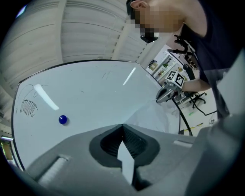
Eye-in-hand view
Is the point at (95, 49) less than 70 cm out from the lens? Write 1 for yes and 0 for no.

0

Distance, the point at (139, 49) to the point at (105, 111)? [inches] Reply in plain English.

The straight-line distance between the point at (139, 49) and the point at (105, 111) is 102.9 in.

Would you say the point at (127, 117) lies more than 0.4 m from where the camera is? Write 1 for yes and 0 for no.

0

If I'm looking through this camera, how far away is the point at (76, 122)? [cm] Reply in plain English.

From where the picture was taken, the point at (76, 122) is about 13.7 cm away.

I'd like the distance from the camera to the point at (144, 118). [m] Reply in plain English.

The camera is separated from the point at (144, 118) by 0.254 m.

